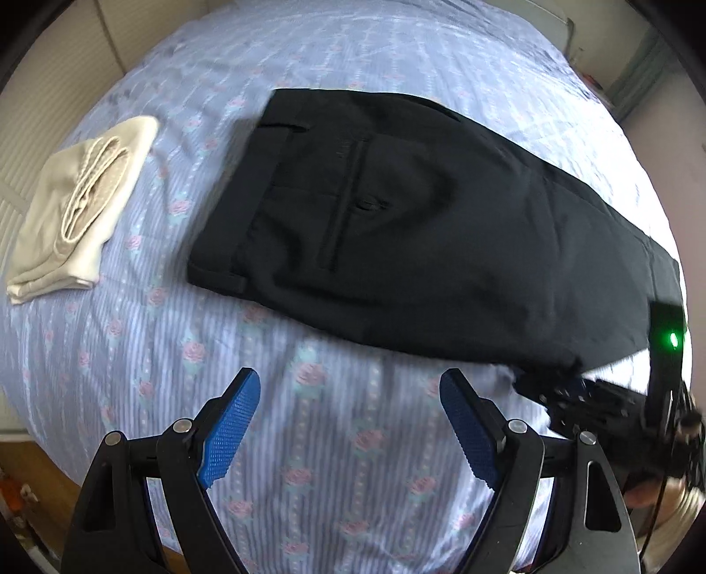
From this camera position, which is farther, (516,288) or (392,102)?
(392,102)

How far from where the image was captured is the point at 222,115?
0.255 metres

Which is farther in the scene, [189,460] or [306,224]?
[306,224]

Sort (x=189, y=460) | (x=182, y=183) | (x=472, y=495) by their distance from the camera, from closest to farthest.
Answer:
(x=189, y=460)
(x=472, y=495)
(x=182, y=183)

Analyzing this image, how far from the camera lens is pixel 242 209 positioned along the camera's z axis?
199mm

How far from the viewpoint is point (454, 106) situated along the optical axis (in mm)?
283

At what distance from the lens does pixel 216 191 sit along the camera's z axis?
0.741ft

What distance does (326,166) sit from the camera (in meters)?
0.227

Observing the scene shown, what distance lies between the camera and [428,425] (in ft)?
0.639

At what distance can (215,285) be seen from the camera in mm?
194

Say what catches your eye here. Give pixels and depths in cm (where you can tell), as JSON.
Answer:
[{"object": "pants", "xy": [424, 239], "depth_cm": 21.2}, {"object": "bed", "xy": [133, 353], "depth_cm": 19.0}, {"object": "folded cloth", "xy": [84, 208]}]

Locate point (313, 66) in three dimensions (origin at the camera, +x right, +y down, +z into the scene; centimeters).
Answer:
(-5.5, -34.5, 29.0)

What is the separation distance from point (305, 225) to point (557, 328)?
248 mm

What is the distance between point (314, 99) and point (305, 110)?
0.84 inches

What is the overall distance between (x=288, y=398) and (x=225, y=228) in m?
0.140

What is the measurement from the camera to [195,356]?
0.196m

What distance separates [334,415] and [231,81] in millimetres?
448

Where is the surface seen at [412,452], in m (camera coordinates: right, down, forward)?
(0.050, 0.122, 0.189)
